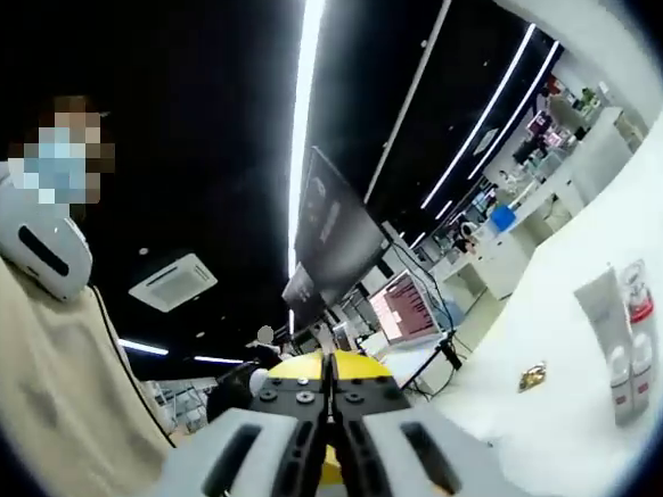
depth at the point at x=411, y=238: 206 inches
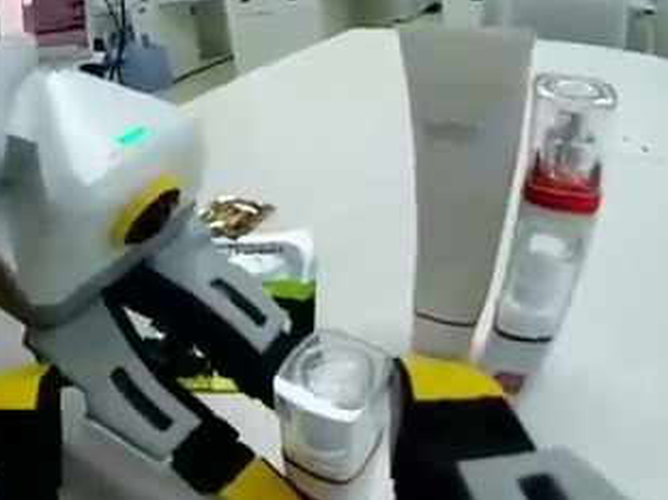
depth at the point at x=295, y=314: 12 inches
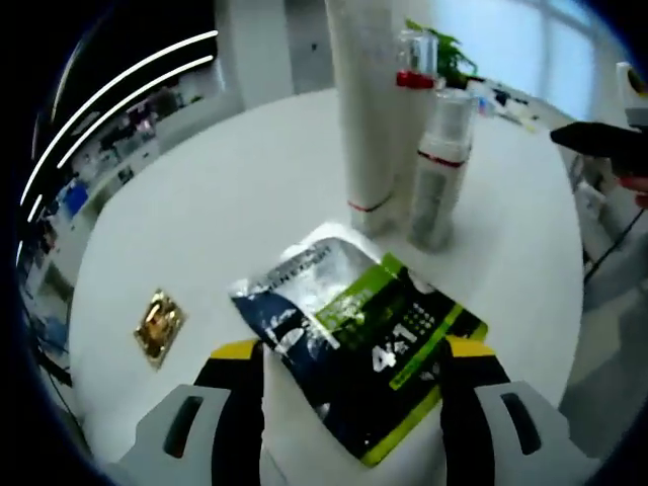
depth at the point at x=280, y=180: 10 inches
